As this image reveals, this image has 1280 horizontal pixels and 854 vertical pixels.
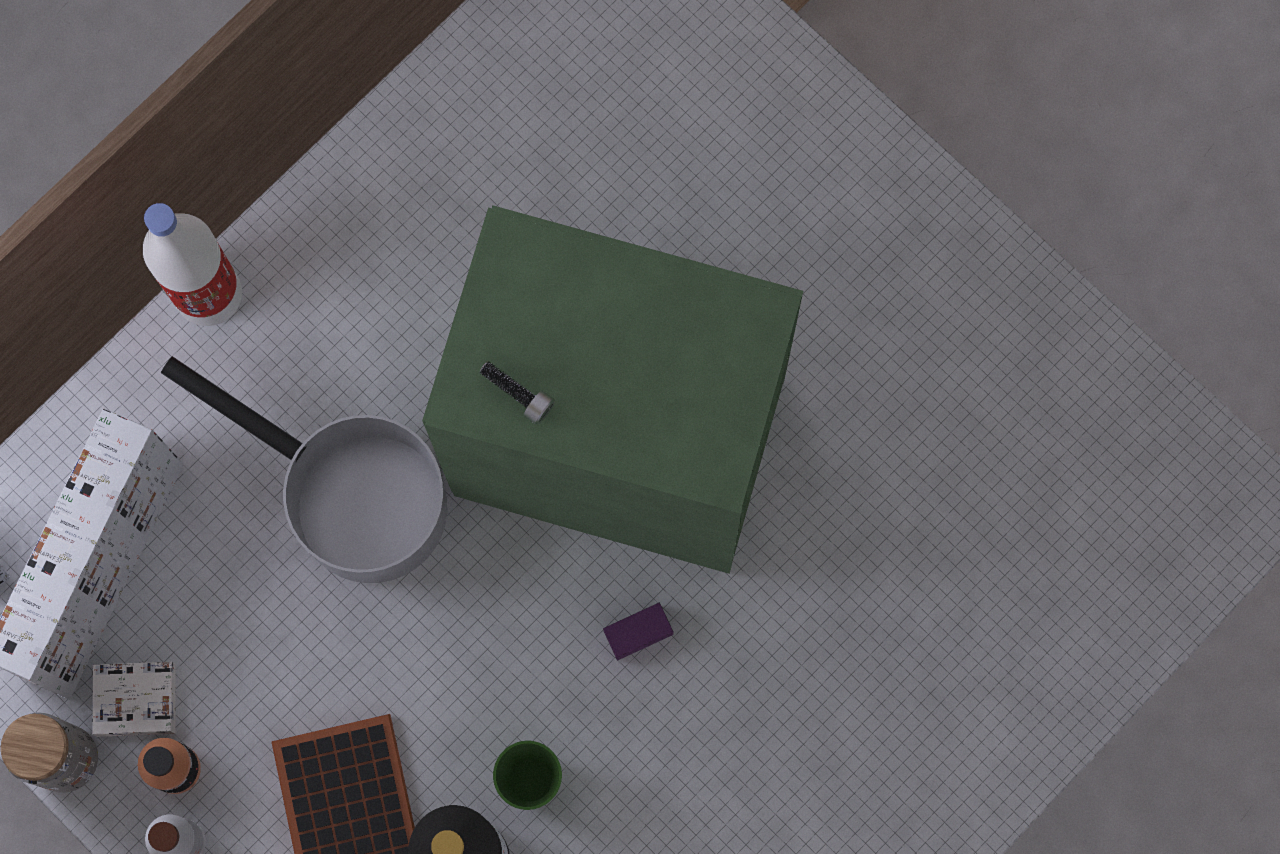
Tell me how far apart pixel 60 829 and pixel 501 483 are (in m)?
1.039

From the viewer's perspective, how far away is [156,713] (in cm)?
287.5

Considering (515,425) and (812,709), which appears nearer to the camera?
(515,425)

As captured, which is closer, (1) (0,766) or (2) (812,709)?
(2) (812,709)

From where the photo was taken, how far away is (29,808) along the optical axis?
348.8 centimetres

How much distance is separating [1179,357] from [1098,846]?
0.661 m

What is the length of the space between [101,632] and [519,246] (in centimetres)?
68.6

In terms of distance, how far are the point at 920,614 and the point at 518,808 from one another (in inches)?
19.16

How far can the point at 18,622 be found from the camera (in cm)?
273.2

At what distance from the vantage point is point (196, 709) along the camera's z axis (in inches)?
114.26

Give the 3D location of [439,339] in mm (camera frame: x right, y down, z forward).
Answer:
(-222, -97, 2984)

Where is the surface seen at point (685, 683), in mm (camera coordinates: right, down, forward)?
(49, 277, 2905)

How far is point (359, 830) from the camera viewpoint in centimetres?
285.8

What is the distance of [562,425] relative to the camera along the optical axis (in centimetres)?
257.2

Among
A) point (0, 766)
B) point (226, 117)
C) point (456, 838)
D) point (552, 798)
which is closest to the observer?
point (456, 838)

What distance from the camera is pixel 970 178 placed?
301.8cm

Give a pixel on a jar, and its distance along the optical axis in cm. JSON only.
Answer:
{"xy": [49, 752], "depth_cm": 274.0}

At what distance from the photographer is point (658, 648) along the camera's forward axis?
9.556 ft
